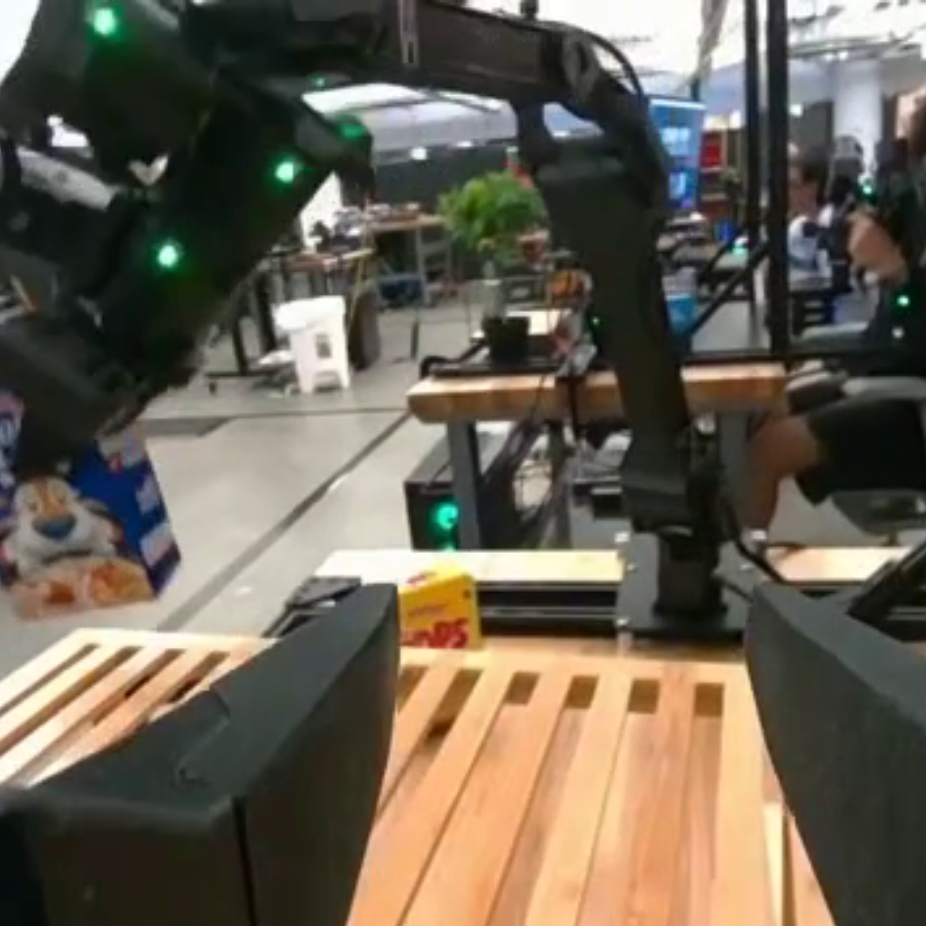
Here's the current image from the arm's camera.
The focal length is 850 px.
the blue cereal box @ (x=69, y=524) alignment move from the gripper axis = left: 8.9 inches, down: 4.2 inches
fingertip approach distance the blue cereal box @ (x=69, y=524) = 11.1 inches
